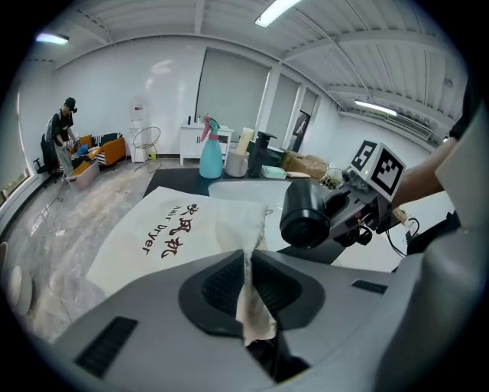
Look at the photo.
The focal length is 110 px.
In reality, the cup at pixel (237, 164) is 7.9 cm wide.
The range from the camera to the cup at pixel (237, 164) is 40.4 cm.
